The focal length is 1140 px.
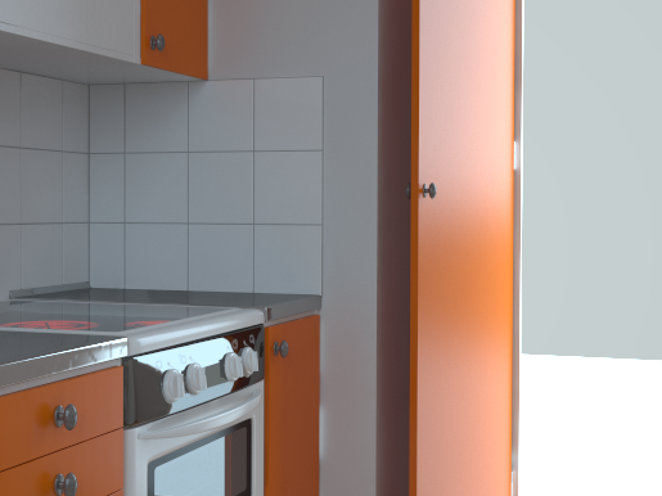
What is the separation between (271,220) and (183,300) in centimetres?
35

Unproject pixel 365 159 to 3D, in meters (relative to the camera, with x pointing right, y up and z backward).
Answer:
(0.09, 0.22, -2.82)

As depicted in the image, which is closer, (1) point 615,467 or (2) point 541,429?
(1) point 615,467

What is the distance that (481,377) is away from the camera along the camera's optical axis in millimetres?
3279

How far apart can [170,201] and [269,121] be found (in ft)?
1.14

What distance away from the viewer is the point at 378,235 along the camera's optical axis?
2.83 meters

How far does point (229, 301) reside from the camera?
2663 millimetres

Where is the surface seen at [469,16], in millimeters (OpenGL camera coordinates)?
(381, 637, -3118)

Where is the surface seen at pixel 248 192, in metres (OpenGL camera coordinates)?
(-0.21, 0.14, -2.92)

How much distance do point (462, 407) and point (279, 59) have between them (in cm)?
106

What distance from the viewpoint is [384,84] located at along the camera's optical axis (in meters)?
2.86

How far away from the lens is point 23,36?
7.21 feet

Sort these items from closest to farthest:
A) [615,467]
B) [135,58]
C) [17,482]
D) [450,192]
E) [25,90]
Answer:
[17,482], [135,58], [25,90], [450,192], [615,467]

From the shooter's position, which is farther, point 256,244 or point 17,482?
point 256,244

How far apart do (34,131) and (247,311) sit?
80 centimetres

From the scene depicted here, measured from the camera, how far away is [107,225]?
3.06 metres

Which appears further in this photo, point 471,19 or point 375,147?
point 471,19

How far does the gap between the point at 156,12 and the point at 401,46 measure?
2.25 ft

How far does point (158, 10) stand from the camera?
8.80ft

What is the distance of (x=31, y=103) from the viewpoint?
2.82m

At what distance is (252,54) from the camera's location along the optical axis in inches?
115

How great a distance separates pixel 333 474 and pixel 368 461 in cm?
10

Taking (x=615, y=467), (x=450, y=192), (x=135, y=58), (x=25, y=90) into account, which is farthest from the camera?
(x=615, y=467)
